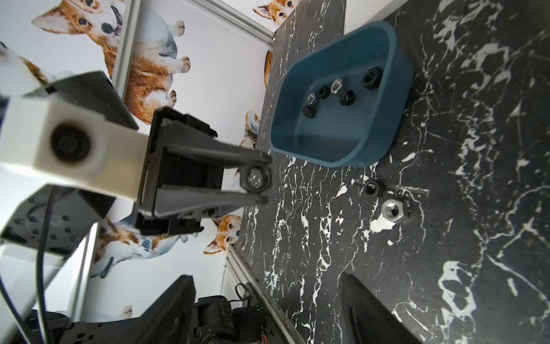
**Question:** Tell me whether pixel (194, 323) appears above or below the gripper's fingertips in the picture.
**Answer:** In the picture, pixel (194, 323) is below the gripper's fingertips.

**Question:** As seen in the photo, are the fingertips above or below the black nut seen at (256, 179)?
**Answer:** In the photo, the fingertips are below the black nut seen at (256, 179).

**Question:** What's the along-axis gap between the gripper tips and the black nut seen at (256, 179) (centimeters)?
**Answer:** Looking down the gripper's axis, the fingertips are behind the black nut seen at (256, 179) by 6.7 cm.

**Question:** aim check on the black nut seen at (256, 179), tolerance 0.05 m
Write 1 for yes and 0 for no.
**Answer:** 1

